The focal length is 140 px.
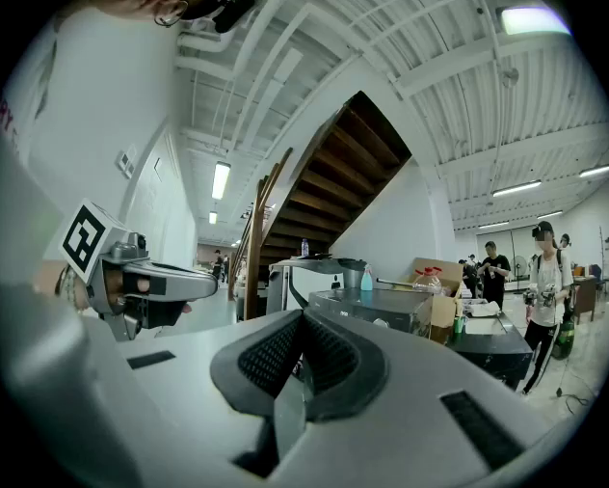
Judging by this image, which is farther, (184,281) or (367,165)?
(367,165)

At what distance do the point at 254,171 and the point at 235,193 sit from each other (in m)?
0.98

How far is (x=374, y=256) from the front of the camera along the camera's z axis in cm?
200.1

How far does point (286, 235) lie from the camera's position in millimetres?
2188

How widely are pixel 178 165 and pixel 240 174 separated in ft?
3.40

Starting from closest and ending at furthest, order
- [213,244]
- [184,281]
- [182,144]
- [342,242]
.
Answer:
[184,281], [182,144], [342,242], [213,244]

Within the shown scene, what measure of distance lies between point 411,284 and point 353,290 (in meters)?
0.65

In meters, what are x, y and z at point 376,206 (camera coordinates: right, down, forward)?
(1.085, -0.558, 2.033)

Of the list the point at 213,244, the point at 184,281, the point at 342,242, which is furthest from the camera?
the point at 213,244

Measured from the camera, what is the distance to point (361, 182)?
70.25 inches

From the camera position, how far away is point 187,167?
6.014 ft

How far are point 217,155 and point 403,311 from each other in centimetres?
235.2

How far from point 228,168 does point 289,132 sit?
1.01 meters

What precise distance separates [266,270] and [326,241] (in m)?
1.13

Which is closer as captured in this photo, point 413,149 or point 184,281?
point 184,281

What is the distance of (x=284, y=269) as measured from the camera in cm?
130.5

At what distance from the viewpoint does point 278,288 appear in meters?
1.33

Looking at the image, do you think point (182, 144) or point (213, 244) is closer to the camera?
point (182, 144)

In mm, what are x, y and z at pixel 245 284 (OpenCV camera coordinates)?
(-857, 582, 1995)

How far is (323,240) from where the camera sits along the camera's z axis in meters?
2.50

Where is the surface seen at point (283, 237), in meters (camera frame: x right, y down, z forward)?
(-0.327, -0.099, 2.281)

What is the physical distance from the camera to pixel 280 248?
2.41m

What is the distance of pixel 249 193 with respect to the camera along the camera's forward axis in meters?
2.82
